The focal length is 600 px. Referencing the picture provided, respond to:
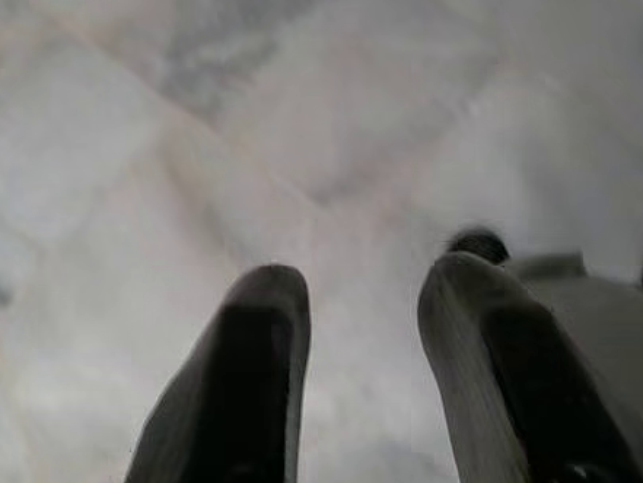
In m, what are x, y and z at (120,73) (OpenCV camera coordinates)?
(-0.223, -0.186, 0.660)

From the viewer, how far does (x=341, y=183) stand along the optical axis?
2.087 ft

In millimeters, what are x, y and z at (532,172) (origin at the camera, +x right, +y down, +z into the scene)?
(216, -70, 607)

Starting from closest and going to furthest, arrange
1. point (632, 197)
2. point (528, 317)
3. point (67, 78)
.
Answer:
point (528, 317) → point (632, 197) → point (67, 78)

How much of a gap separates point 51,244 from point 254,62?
0.313 metres

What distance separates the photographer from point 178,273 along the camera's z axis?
668mm

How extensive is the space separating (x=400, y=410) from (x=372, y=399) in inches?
1.26

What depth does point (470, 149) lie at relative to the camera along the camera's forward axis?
616 mm

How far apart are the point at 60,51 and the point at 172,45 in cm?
13.2

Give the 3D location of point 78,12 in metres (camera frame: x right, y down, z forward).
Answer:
(-0.271, -0.255, 0.662)

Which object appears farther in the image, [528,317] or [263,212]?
[263,212]

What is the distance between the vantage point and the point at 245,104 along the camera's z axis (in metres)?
0.645

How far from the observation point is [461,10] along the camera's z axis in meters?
0.608

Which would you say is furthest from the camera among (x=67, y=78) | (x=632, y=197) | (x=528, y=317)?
(x=67, y=78)

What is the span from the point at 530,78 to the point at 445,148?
109mm

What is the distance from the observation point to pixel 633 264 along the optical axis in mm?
601

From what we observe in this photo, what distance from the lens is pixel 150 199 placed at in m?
0.666

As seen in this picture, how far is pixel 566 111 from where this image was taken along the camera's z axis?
1.967ft

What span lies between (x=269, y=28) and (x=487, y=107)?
0.804 feet

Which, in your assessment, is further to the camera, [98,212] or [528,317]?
[98,212]

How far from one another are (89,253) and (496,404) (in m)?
0.678

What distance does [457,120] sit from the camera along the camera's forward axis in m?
0.615
